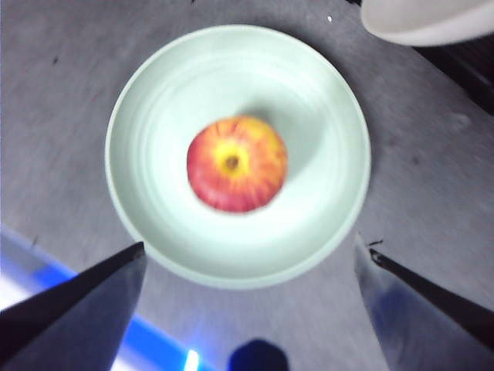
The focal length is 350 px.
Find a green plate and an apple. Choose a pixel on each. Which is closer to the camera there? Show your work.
Green plate: pixel (224, 71), depth ≈ 27.6 cm
Apple: pixel (237, 156), depth ≈ 22.1 cm
Depths: 22.1 < 27.6
Closer to the camera: apple
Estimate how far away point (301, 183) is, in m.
0.287
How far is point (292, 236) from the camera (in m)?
0.289
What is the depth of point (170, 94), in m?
0.276
